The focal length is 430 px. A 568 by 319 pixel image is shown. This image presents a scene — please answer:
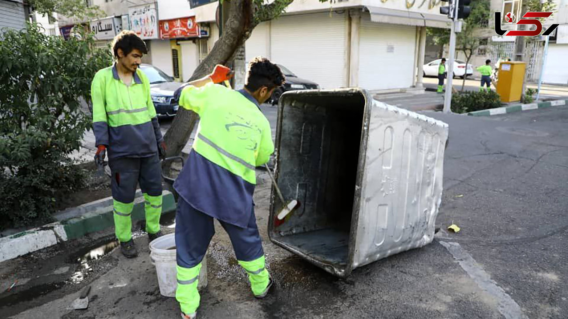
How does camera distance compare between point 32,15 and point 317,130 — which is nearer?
point 317,130

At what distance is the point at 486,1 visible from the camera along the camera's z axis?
26.3 m

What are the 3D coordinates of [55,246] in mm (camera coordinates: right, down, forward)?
(-2061, 783, 3850)

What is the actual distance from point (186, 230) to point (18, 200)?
2060 mm

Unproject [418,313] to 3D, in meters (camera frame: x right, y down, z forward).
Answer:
(0.90, 1.03, 2.85)

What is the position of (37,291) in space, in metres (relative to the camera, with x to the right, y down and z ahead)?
(-1.83, 0.98, 3.18)

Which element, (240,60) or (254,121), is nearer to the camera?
(254,121)

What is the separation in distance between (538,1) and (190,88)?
50.0 feet

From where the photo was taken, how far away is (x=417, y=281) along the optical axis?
10.8ft

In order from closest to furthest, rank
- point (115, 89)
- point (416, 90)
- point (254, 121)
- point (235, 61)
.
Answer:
point (254, 121)
point (115, 89)
point (235, 61)
point (416, 90)

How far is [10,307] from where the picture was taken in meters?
2.95

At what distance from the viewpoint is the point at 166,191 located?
491cm

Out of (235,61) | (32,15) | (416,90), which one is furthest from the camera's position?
(416,90)

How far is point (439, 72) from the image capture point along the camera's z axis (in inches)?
751

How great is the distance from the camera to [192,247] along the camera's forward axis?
2705mm

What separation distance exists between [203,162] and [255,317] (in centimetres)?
108

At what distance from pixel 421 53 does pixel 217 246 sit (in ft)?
58.8

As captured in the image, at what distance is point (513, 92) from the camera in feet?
46.8

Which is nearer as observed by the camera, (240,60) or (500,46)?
(240,60)

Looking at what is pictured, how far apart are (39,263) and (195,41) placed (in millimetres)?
19905

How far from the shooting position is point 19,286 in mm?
3227

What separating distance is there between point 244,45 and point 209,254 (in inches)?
147

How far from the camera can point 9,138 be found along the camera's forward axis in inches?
146
